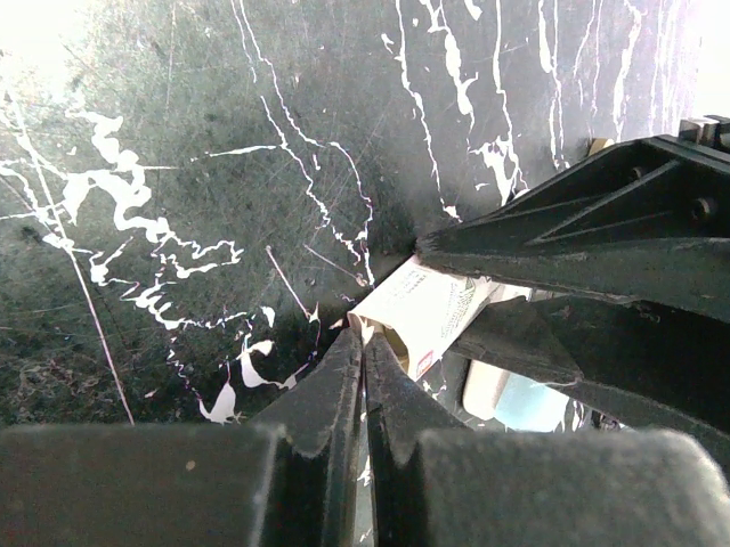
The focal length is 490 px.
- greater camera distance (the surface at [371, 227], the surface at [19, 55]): the surface at [371, 227]
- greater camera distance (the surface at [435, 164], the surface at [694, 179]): the surface at [435, 164]
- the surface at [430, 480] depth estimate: 3 cm
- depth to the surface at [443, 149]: 17 cm
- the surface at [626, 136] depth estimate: 34 cm
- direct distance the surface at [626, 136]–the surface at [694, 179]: 24 cm
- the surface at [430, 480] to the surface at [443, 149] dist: 15 cm
